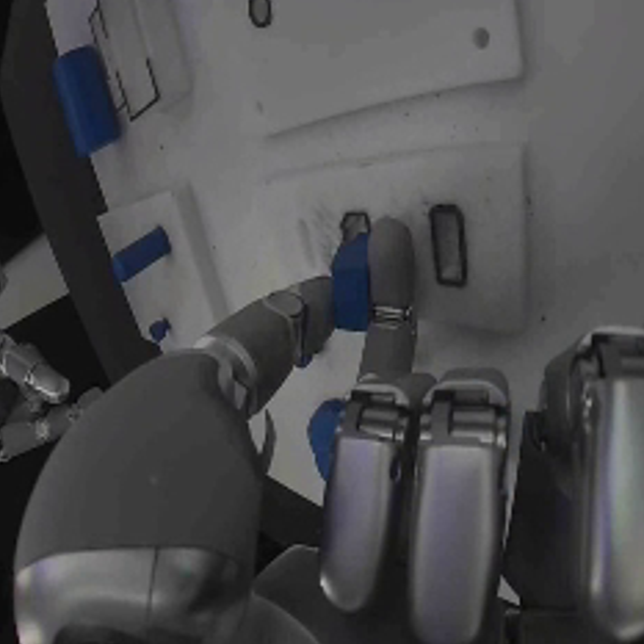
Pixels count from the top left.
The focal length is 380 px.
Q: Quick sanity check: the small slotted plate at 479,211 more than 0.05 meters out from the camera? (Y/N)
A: Y
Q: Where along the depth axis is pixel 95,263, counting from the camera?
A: 0.394 meters
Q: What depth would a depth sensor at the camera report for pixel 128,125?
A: 0.224 meters
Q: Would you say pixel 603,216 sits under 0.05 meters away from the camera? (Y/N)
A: N
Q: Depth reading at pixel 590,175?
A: 0.089 meters
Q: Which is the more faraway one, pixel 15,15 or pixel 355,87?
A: pixel 15,15
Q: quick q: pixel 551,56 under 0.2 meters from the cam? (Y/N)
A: Y
